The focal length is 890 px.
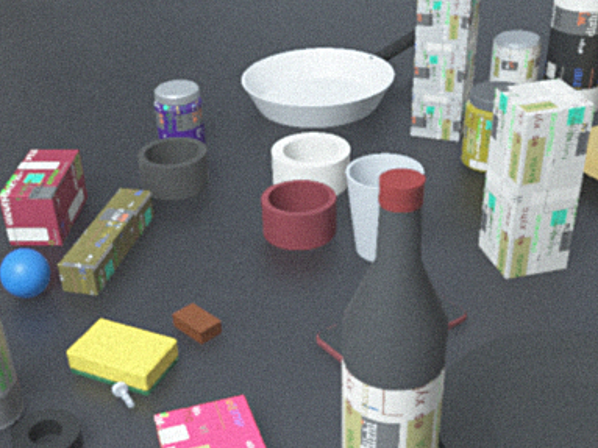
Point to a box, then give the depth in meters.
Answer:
[106, 242], 1.038 meters

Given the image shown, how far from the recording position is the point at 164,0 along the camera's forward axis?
197.1cm

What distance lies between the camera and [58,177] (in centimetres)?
111.3

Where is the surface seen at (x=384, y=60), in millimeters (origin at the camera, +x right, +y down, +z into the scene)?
(140, -269, 1512)

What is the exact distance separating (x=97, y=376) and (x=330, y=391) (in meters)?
0.235

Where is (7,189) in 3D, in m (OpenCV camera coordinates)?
(-0.363, -0.043, 1.089)

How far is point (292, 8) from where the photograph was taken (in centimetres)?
188.3

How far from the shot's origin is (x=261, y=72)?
1.500 m

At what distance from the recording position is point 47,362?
0.906 metres

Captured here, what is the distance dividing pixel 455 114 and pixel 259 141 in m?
0.286

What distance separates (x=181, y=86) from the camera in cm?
128.3

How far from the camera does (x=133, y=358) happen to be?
34.06 inches

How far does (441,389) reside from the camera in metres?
0.662
